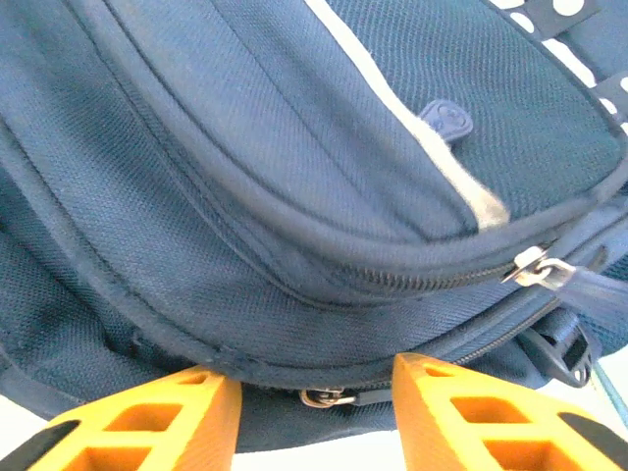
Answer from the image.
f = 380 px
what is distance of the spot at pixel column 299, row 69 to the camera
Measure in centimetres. About 8.9 centimetres
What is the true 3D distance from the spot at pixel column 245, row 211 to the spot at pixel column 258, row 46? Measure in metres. About 0.040 metres
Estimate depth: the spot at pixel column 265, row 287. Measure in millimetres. About 84 millimetres
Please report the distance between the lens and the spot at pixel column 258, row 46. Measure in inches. About 3.5 inches
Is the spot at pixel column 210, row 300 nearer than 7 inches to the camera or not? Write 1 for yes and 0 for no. 1
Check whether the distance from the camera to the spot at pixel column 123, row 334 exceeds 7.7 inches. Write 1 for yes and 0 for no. 0
